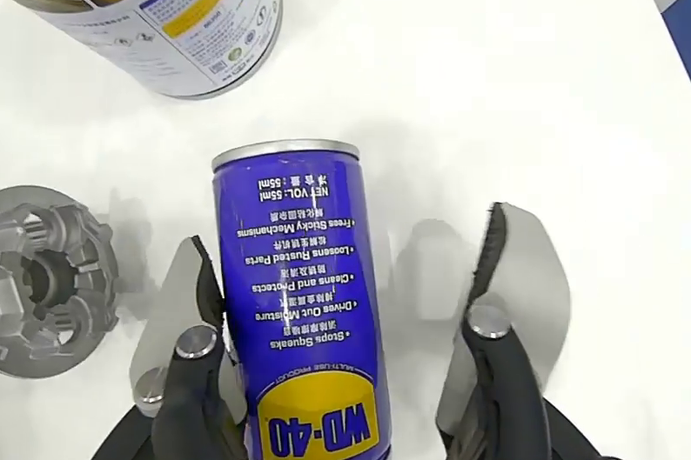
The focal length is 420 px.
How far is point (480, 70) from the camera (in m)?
0.146
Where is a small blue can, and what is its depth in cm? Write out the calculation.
Position in the image: (291, 205)
Edge pixels: (229, 324), (376, 307)
Apparent size = √((376 − 229)² + (324 − 307)²) = 148 px
Real size ≈ 3.8 cm
Distance from the camera = focal length × real size ÷ apparent size = 420 × 3.8 ÷ 148 = 10.8 cm
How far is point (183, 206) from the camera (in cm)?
15.3
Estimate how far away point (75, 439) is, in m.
0.155
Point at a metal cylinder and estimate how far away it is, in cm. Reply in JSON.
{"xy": [16, 288], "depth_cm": 11.3}
